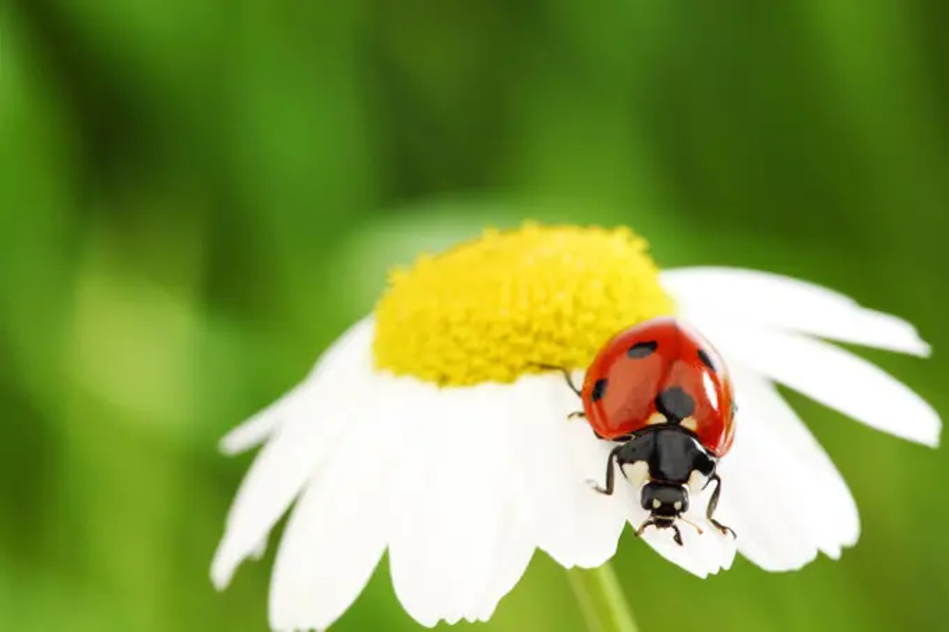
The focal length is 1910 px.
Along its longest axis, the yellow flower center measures one centimetre.
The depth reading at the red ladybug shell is seven centimetres.
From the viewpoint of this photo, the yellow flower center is seven centimetres away.
